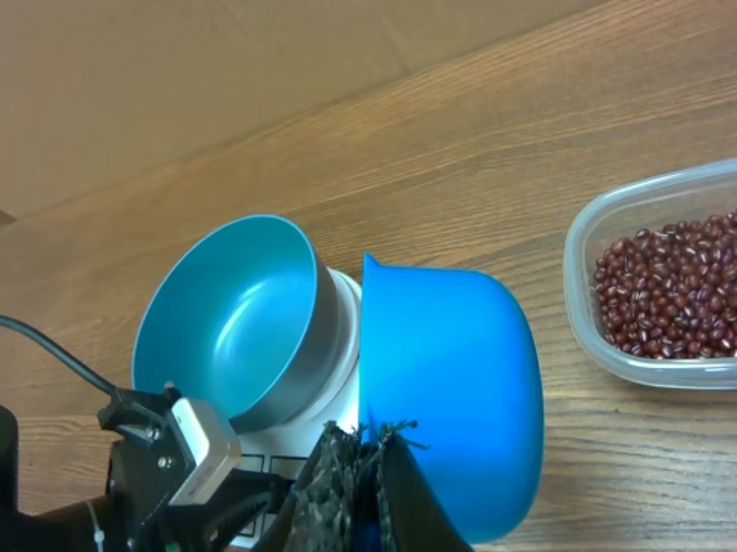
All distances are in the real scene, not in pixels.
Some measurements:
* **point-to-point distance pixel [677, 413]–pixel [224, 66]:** 0.561 m
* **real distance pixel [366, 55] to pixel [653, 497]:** 0.487 m
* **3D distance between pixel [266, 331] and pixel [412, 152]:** 0.226 m
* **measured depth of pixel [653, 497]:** 0.265 m
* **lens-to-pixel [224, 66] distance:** 0.582 m
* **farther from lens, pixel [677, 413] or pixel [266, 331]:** pixel [266, 331]
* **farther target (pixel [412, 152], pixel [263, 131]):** pixel [263, 131]
